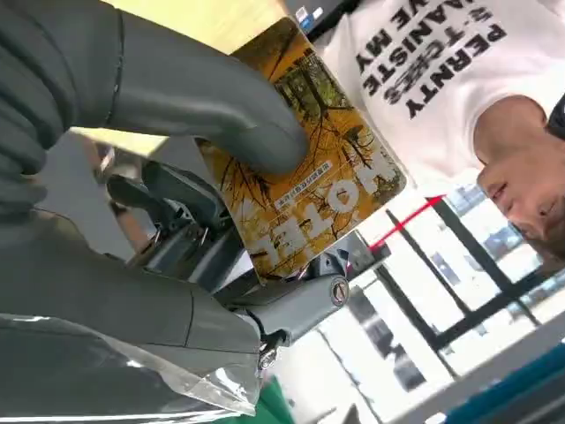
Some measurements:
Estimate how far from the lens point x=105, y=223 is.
118 centimetres.
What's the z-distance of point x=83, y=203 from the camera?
117 centimetres.
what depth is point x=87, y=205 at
118 centimetres.
